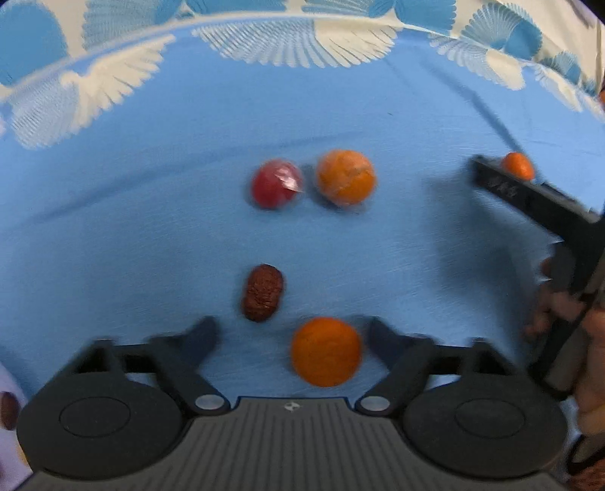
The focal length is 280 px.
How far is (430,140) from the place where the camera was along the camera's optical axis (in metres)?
0.212

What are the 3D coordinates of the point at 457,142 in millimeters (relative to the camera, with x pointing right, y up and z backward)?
(150, 102, -215)

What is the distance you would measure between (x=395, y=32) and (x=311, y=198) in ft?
1.063

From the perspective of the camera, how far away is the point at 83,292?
0.495 feet

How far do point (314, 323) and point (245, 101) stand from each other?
19.2 cm

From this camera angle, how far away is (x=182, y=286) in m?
0.158

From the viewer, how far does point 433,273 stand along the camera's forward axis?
166mm

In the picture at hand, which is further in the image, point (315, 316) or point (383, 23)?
point (383, 23)

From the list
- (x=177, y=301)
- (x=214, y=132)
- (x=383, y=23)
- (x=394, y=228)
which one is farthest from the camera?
(x=383, y=23)

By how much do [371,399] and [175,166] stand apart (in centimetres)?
19.5

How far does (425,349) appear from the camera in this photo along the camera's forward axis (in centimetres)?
8.5

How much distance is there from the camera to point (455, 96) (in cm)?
24.4

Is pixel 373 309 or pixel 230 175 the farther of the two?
pixel 230 175

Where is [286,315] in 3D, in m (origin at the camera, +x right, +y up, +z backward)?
(-0.005, -0.036, -0.154)

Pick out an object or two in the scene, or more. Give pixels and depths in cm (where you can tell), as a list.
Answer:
- wrinkled dark red date (262, 292): 15.0 cm
- wrapped orange (345, 177): 16.5 cm
- dark fruit (8, 410)
- bare mandarin (326, 351): 13.2 cm

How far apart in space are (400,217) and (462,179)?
78 mm

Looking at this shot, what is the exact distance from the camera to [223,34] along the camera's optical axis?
0.254 m

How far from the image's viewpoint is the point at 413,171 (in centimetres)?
19.7
